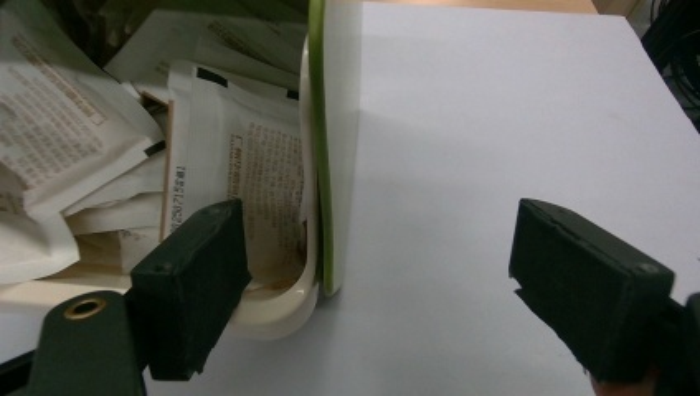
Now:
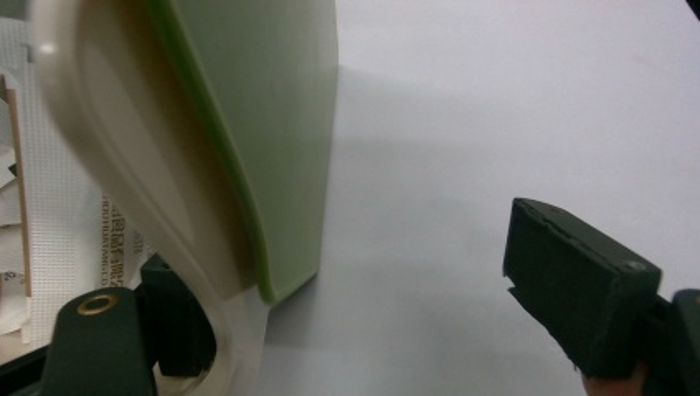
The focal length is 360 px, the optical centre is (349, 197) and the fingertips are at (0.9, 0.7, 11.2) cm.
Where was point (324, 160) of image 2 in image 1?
[349, 192]
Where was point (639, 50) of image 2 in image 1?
[611, 105]
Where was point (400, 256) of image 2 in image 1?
[411, 274]
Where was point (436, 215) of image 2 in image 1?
[442, 241]
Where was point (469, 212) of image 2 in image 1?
[470, 239]
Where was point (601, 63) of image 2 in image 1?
[579, 115]
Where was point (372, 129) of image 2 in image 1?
[387, 166]
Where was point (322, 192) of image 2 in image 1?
[347, 218]
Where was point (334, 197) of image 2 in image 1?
[355, 223]
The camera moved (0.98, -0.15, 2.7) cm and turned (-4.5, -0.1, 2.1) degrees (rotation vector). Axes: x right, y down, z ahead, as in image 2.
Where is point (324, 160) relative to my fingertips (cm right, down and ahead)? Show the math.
Match in image 1: (349, 192)
Lens distortion: small
Corrected for the turn = (349, 192) rotated by (4.5, 0.1, -2.1) degrees = (349, 164)
Parallax in x = 349 - 324 = 25 px
Pixels from centre = 349 - 349 = 0 px
Depth = (focal length * move right - pixels from centre * move ahead) / parallax = (360 * 0.98 - 0 * 2.7) / 25 = (352.8 - 0) / 25 = 352.8 / 25 = 14.1 cm
Right of the camera = (x - centre x) * depth / focal length = (324 - 349) * 14.1 / 360 = -1.0 cm
Down from the camera = (y - centre y) * depth / focal length = (160 - 197) * 14.1 / 360 = -1.4 cm
From the fingertips = (right, down, depth) - fingertips = (-1.0, -1.4, 14.1) - (0.9, 0.7, 11.2) = (-1.9, -2.1, 2.9) cm
Would the fingertips close on that exact spot? no
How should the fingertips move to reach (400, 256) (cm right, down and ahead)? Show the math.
Match in image 1: (411, 274)
Lens distortion: small
Corrected for the turn = (411, 274) rotated by (4.5, 0.1, -2.1) degrees = (413, 243)
Parallax in x = 413 - 400 = 13 px
Pixels from centre = 413 - 349 = 64 px
Depth = (focal length * move right - pixels from centre * move ahead) / parallax = (360 * 0.98 - 64 * 2.7) / 13 = (352.8 - 172.8) / 13 = 180 / 13 = 13.8 cm
Right of the camera = (x - centre x) * depth / focal length = (400 - 349) * 13.8 / 360 = 2.0 cm
Down from the camera = (y - centre y) * depth / focal length = (256 - 197) * 13.8 / 360 = 2.3 cm
From the fingertips = (right, down, depth) - fingertips = (2.0, 2.3, 13.8) - (0.9, 0.7, 11.2) = (1.1, 1.6, 2.6) cm
Would the fingertips close on that exact spot? no
